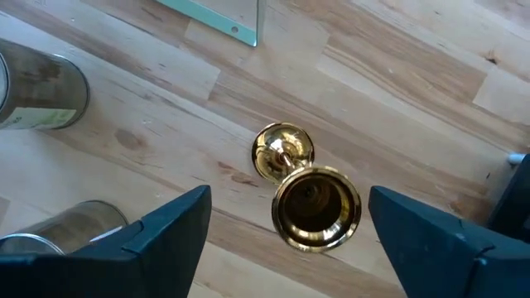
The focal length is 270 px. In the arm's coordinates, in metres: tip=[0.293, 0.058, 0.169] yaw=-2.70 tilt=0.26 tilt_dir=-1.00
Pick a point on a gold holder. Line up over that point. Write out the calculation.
Gold holder: pixel (315, 206)
Spot straight below the gripper: (296, 194)
Gap right in the picture: about 0.007 m
Gap up in the picture: about -0.003 m
Picture right, in the arm's axes = (cos(yaw), sin(yaw)) = (cos(-2.70), sin(-2.70)) = (-0.904, -0.427)
Picture up, in the arm's axes = (-sin(yaw), cos(yaw)) = (0.427, -0.904)
Move = gap right * picture right + gap up * picture up = 0.007 * (-0.904, -0.427) + (-0.003) * (0.427, -0.904) = (-0.008, 0.000) m
New position = tip + move = (0.293, 0.058) + (-0.008, 0.000) = (0.285, 0.058) m
Distance to move = sqrt((-0.008)^2 + 0.000^2) = 0.008 m
Lined up before the move (within 0.02 m)? 0.008 < 0.02, so yes
